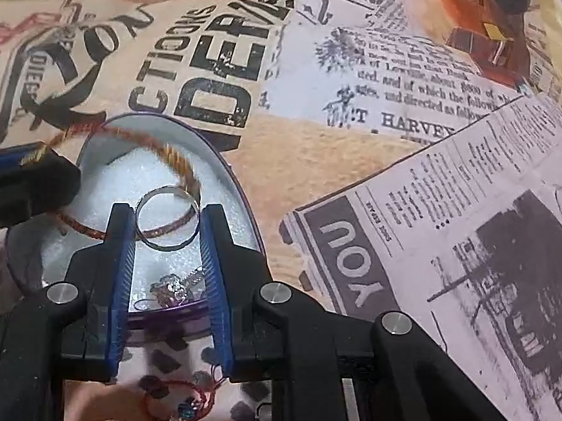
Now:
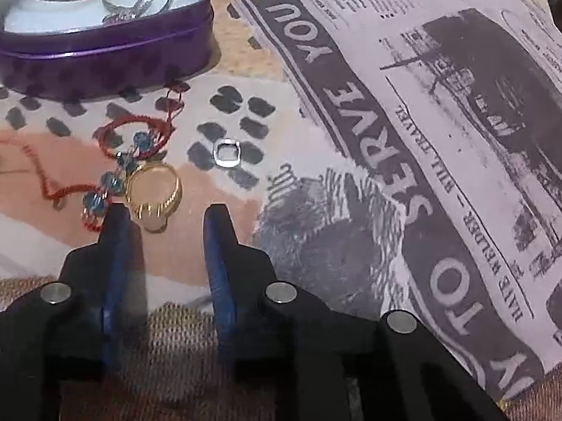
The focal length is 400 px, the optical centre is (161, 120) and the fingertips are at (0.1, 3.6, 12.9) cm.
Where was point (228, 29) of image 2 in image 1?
[279, 260]
